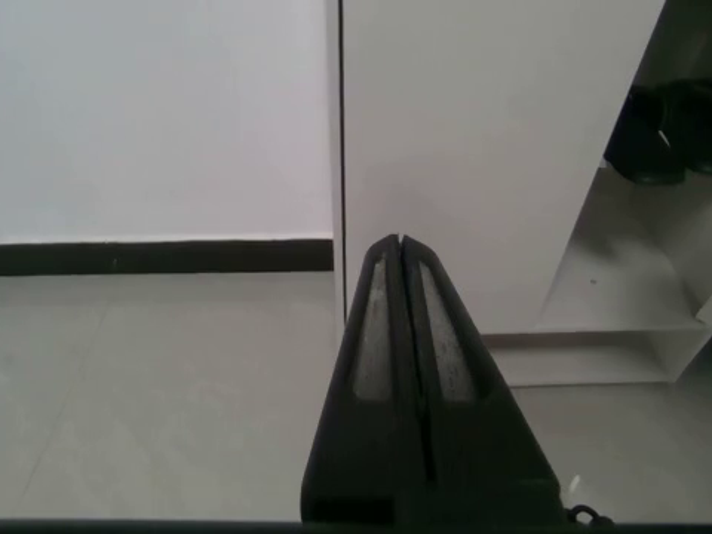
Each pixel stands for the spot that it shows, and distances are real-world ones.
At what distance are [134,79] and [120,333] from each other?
1.453 ft

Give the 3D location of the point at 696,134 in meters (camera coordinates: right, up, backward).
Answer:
(0.426, 0.166, -0.603)

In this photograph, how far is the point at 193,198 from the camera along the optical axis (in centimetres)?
88.4

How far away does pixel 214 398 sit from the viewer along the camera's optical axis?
2.635 feet

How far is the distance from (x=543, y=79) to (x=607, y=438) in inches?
23.07

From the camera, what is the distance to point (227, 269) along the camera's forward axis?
0.979 meters

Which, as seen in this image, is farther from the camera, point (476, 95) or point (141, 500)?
point (141, 500)

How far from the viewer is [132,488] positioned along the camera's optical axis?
70.5 cm

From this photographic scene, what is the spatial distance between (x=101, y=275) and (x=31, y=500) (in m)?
0.434

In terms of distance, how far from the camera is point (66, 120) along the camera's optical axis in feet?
2.557

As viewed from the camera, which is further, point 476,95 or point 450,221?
point 450,221

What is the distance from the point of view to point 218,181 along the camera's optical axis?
86.1cm

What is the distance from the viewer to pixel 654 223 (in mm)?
841

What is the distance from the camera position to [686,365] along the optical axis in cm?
76.9

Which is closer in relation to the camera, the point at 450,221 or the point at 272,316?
the point at 450,221

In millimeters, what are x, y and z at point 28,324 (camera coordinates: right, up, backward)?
(-610, -107, -907)

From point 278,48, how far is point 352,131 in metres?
0.333

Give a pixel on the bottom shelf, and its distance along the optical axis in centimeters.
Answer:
(623,289), 75.6 centimeters
